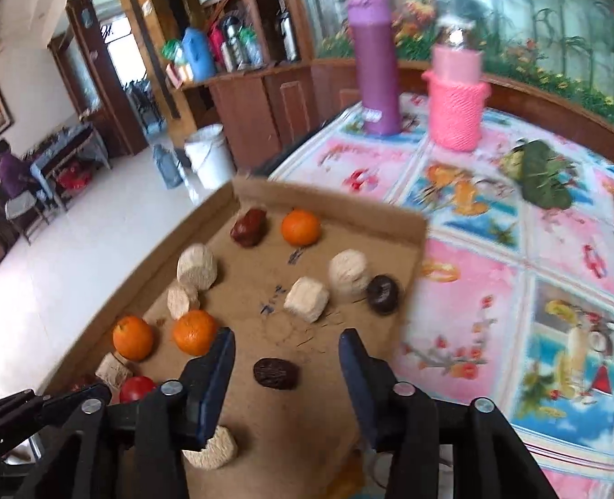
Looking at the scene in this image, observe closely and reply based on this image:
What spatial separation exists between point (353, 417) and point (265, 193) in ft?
0.702

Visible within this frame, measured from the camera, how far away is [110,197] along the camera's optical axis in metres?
2.239

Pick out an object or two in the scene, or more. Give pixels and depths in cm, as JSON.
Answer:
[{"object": "dark date", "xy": [277, 373], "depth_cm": 15.3}, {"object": "purple flask", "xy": [374, 65], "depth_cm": 31.7}, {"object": "tray", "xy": [326, 439], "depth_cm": 13.5}, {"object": "pink patterned cloth", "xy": [495, 312], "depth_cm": 17.3}, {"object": "pink knit-covered bottle", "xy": [458, 97], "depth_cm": 27.7}]

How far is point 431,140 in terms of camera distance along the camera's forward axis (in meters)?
0.365

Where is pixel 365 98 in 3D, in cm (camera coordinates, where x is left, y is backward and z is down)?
(-8.9, -36.5, -22.2)

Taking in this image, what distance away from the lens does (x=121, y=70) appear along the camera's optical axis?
9.084 feet

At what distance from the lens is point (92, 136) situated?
99.87 inches

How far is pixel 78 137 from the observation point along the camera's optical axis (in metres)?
2.334

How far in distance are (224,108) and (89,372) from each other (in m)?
1.618

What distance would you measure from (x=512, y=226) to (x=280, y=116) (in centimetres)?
136.2

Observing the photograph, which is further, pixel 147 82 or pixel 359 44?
pixel 147 82

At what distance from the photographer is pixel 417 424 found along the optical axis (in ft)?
0.179

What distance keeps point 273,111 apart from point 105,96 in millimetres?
2706

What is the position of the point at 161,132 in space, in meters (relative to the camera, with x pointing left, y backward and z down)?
(2.060, -3.382, -1.724)

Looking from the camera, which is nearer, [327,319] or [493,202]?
[327,319]

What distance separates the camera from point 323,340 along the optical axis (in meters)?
0.180

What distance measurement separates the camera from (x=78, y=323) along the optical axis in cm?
119.7

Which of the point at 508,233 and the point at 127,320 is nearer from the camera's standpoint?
the point at 127,320
